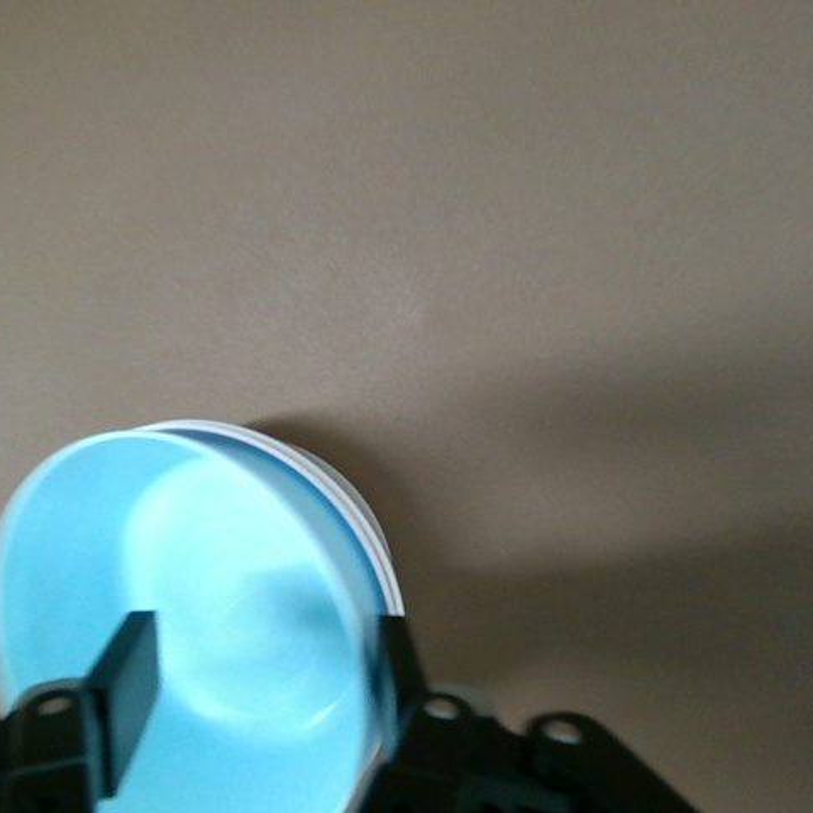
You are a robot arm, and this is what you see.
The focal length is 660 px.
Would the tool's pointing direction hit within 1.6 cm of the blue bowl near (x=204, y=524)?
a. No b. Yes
a. No
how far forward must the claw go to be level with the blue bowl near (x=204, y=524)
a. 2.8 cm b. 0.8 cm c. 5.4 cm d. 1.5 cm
c. 5.4 cm
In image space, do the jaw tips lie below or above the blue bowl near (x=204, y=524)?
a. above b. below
b. below
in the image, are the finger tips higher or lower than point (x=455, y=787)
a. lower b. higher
b. higher
